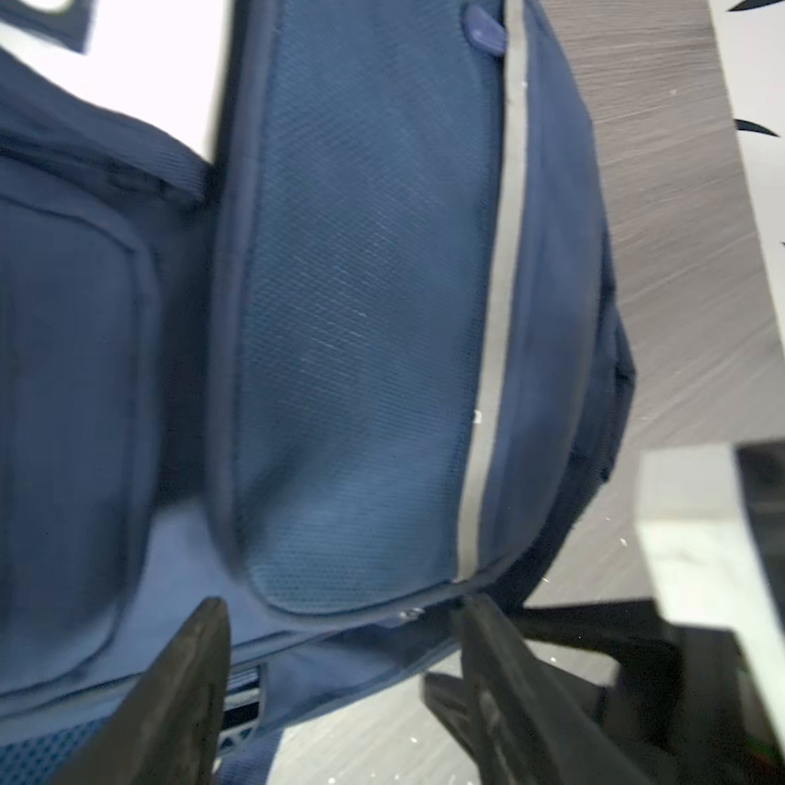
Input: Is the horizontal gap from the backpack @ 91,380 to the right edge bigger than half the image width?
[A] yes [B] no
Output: A
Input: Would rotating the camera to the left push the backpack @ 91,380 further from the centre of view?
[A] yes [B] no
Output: B
